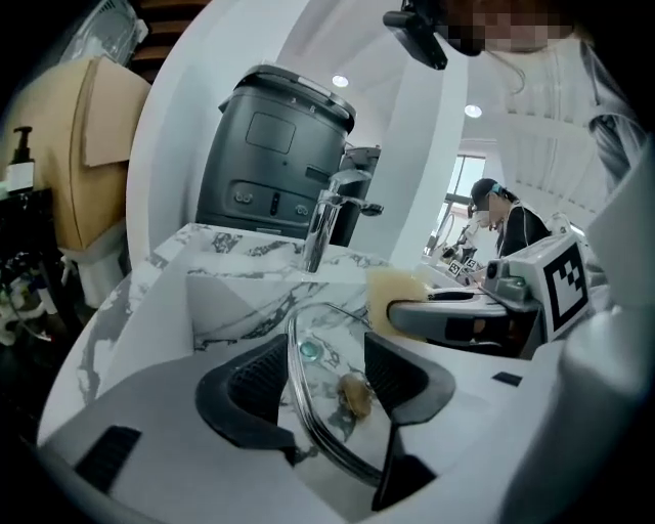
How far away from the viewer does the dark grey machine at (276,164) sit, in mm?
approx. 493 mm

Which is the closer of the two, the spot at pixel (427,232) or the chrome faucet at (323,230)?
the chrome faucet at (323,230)

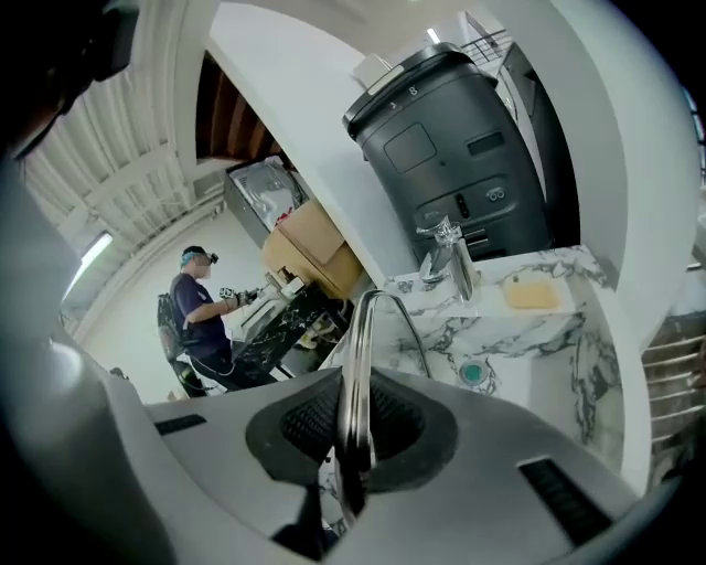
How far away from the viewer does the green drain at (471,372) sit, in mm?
approx. 285 mm

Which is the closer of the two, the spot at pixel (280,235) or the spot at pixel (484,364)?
the spot at pixel (484,364)

